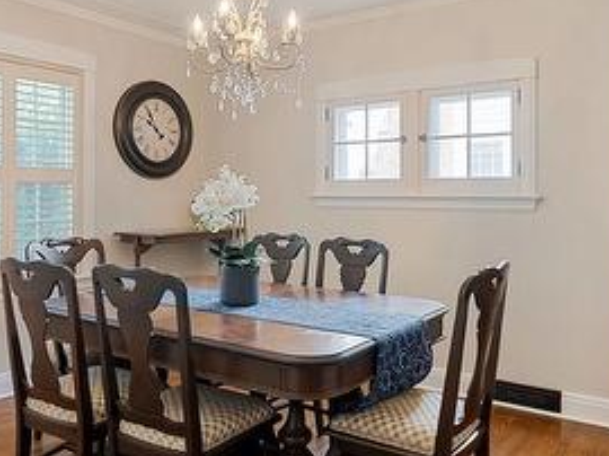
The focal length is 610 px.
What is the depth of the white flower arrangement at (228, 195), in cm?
251.4
